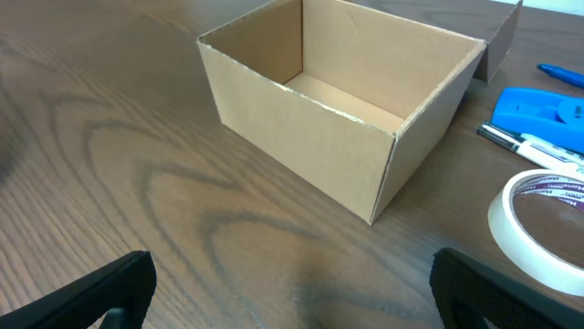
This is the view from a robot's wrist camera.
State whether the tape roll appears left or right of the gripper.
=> Right
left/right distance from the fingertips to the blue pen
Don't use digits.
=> Right: twelve inches
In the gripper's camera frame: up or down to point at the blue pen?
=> Up
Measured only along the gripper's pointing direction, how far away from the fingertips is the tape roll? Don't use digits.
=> Five inches
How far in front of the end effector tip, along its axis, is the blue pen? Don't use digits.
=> Eleven inches
